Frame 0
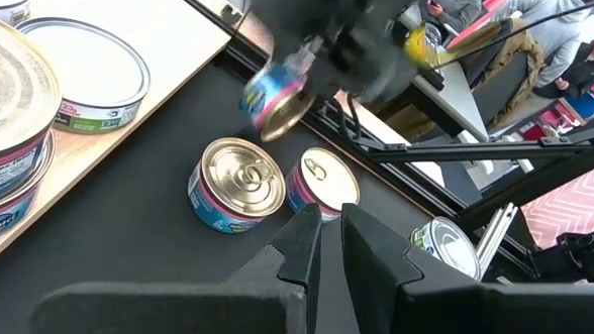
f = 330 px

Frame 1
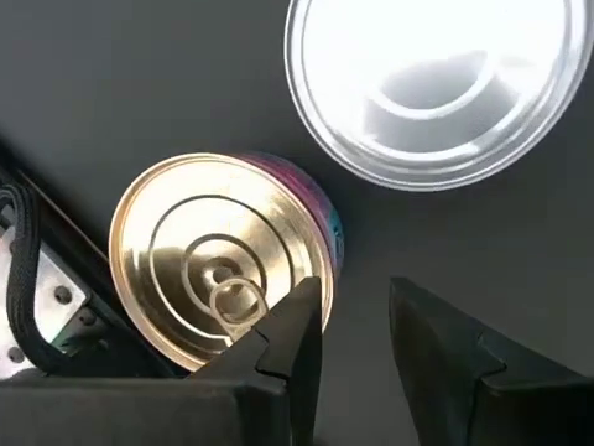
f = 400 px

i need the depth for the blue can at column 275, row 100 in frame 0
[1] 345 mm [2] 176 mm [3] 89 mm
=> 1
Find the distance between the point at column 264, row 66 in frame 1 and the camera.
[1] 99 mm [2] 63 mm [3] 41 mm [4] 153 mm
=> 4
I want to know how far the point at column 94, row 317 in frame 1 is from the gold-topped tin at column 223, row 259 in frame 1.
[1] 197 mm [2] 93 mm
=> 2
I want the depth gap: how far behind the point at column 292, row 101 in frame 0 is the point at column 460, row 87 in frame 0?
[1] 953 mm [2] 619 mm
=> 2
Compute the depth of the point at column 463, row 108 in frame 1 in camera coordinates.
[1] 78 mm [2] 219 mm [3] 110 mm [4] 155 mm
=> 3
